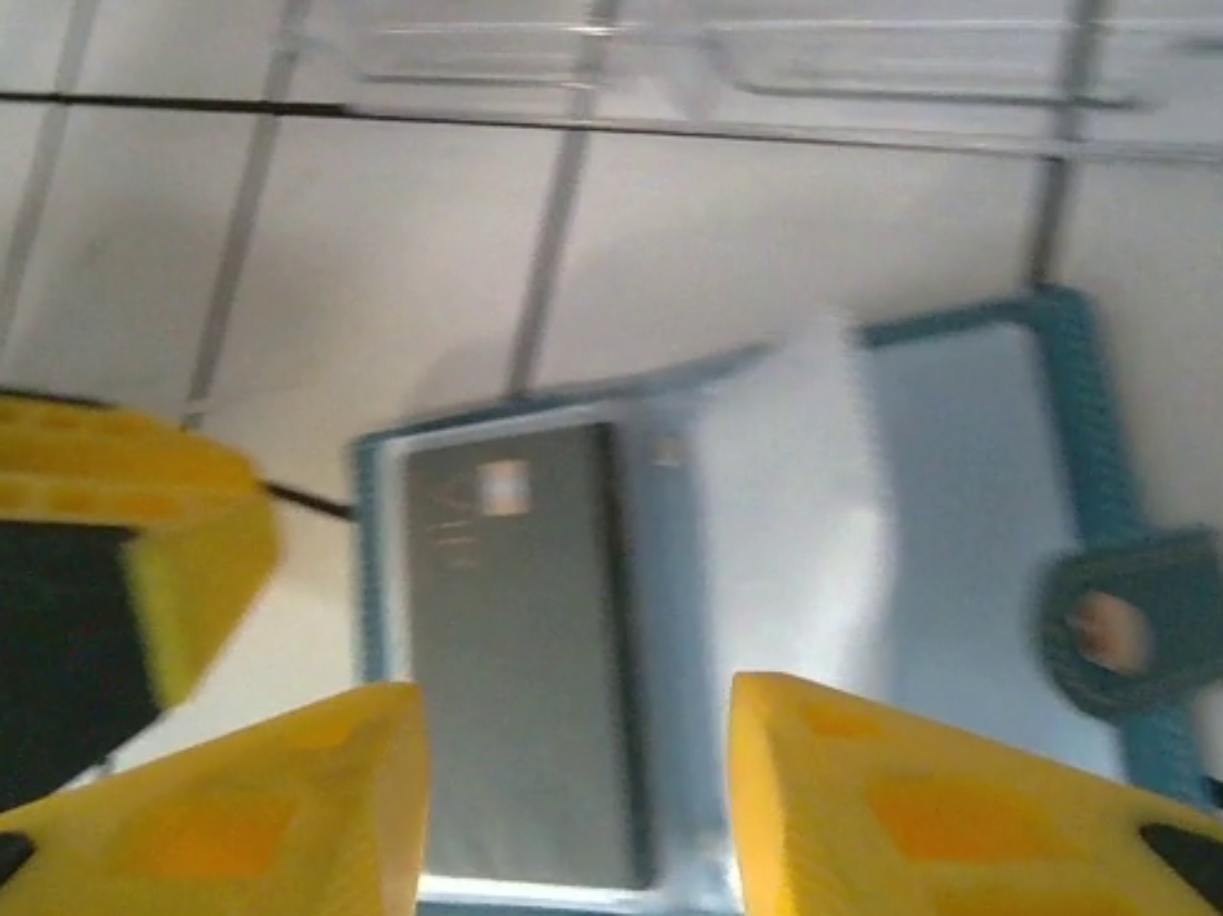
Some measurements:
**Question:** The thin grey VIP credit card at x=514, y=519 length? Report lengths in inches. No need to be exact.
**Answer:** 3 in.

